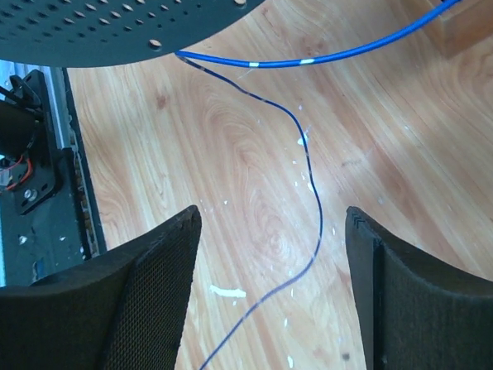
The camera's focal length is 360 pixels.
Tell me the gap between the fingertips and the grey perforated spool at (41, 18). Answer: 10.2 centimeters.
